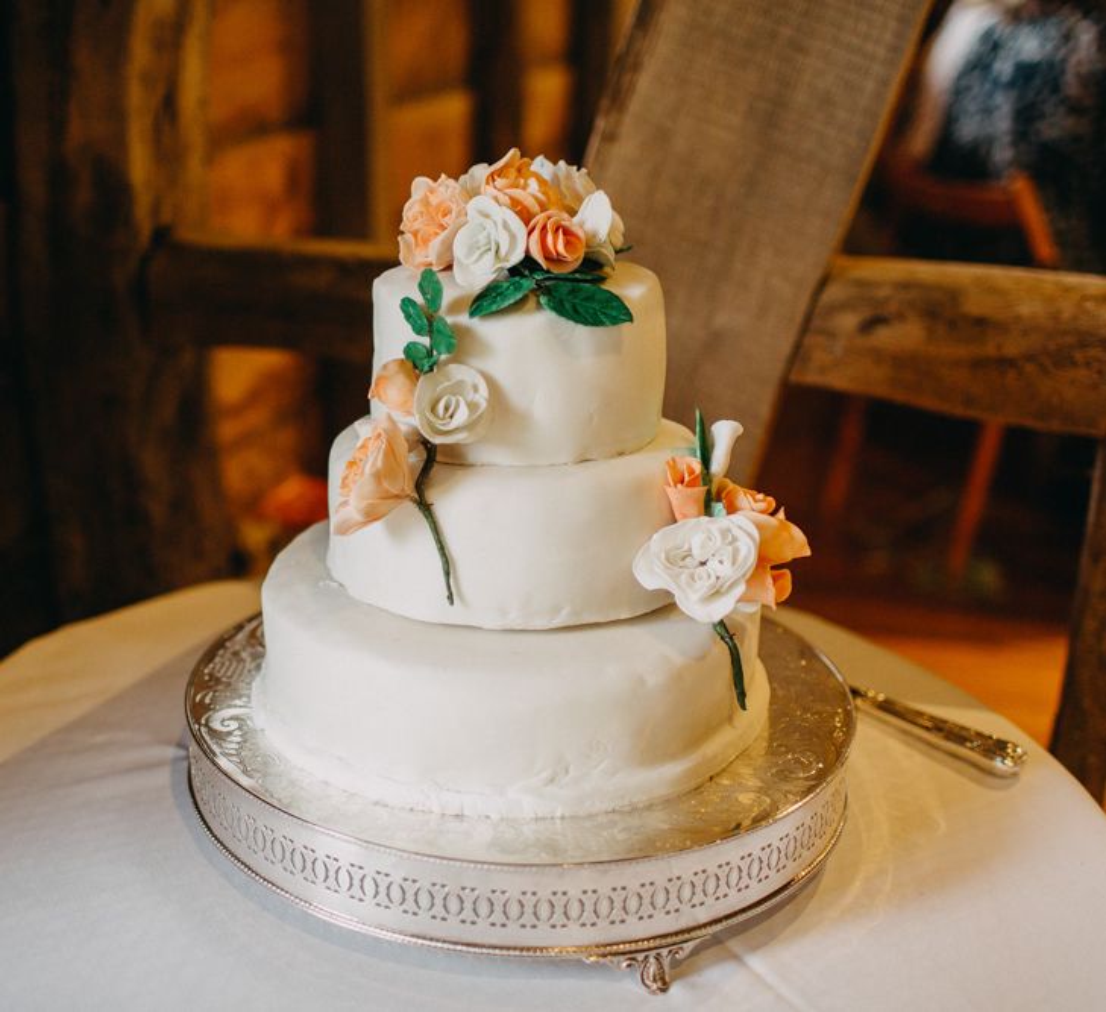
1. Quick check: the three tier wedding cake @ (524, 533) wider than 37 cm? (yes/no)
No
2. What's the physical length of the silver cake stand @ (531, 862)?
It comes to about 32.0 cm.
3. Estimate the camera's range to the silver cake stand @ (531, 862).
Its depth is about 94.2 cm.
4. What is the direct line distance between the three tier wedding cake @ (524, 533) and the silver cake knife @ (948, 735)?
That's roughly 32.8 cm.
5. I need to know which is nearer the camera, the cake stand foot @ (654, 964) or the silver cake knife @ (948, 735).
The cake stand foot is closer to the camera.
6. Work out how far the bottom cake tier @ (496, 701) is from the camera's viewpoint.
The camera is 97.7 cm from the bottom cake tier @ (496, 701).
